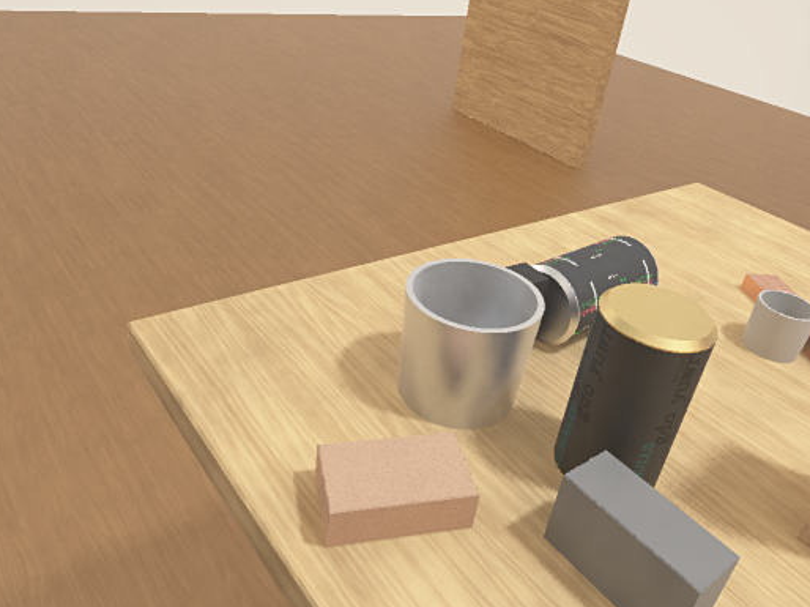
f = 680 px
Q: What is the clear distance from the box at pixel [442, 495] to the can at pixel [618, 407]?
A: approximately 3 in
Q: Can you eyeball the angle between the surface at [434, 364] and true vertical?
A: approximately 3°
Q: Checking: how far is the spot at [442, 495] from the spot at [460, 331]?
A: approximately 4 in
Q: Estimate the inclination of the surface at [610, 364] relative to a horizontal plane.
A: approximately 90°
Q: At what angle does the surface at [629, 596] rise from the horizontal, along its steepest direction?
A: approximately 90°
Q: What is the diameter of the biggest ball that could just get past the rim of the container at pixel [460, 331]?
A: approximately 3 in
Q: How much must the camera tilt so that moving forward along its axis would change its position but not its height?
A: approximately 32°
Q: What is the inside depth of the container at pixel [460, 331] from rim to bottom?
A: approximately 3 in
